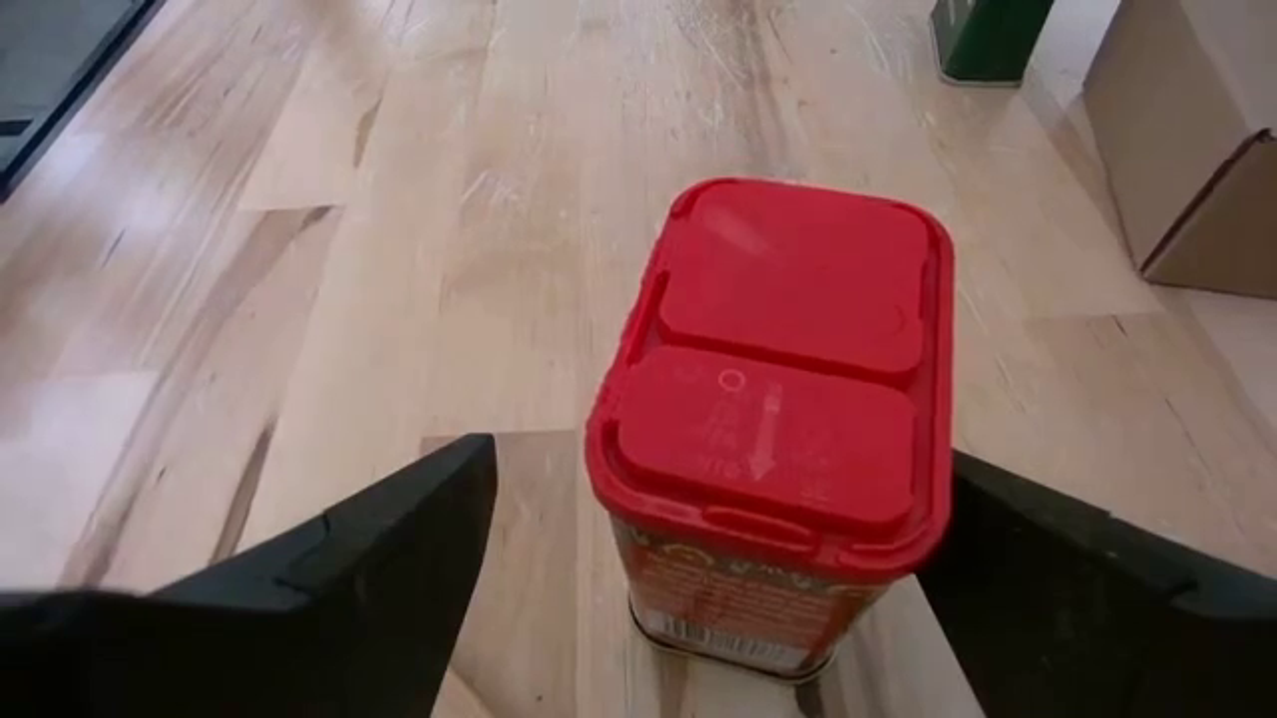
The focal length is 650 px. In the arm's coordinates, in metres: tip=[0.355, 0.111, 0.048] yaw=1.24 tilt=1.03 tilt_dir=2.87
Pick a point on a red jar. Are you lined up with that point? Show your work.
Red jar: pixel (775, 431)
Spot straight below the gripper: (701, 472)
Error right in the picture ≈ 0.010 m
Error up in the picture ≈ -0.009 m (as if seen from straight overhead; perspective puts the point's pixel above the landing spot)
Picture right, in the arm's axes = (cos(yaw), sin(yaw)) = (cos(1.24), sin(1.24)) = (0.325, 0.946)
Picture up, in the arm's axes = (-sin(yaw), cos(yaw)) = (-0.946, 0.325)
Move = error right * picture right + error up * picture up = 0.010 * (0.325, 0.946) + (-0.009) * (-0.946, 0.325) = (0.012, 0.007) m
Goal = tip + move = (0.355, 0.111) + (0.012, 0.007) = (0.367, 0.118) m
Distance to move = sqrt(0.012^2 + 0.007^2) = 0.014 m
Lined up (within 0.02 m)? 0.014 < 0.02, so yes
